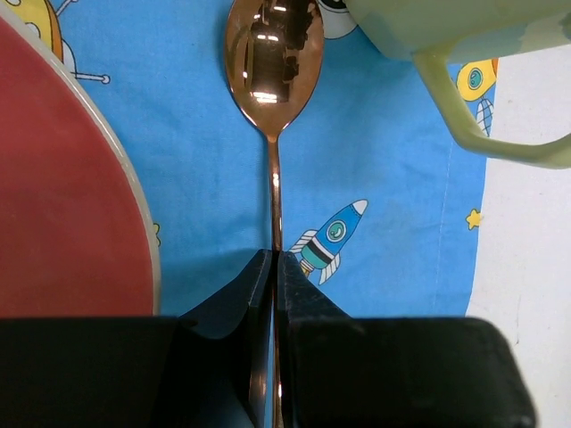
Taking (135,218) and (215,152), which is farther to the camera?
(215,152)

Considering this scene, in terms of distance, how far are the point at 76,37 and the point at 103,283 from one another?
83 mm

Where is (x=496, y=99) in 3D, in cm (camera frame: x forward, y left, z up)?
(20.0, -12.1, 6.9)

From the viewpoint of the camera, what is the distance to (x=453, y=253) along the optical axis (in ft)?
0.687

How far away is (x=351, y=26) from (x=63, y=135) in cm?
12.3

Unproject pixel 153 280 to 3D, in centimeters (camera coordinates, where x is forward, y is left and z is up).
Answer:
(11.8, 4.6, -2.1)

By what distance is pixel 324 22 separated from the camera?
0.486ft

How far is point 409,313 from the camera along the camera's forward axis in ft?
0.665

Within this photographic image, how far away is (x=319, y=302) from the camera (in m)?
0.088

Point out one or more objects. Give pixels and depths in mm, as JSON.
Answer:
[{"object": "copper-coloured spoon", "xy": [273, 53], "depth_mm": 133}, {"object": "blue cartoon-print placemat", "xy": [393, 178], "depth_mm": 180}, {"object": "red plate", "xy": [62, 196], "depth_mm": 109}, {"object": "pale green mug", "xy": [464, 53], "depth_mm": 119}]

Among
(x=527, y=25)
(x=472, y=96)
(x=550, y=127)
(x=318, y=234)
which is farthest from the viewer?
(x=550, y=127)

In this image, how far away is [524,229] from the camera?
0.771ft

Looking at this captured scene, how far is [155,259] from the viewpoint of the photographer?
0.394ft

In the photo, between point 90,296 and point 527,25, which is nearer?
point 527,25

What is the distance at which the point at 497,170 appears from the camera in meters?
0.213

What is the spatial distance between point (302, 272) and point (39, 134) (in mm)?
90

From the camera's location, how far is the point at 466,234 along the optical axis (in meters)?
0.211

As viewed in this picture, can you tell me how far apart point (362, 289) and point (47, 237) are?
14.2 centimetres
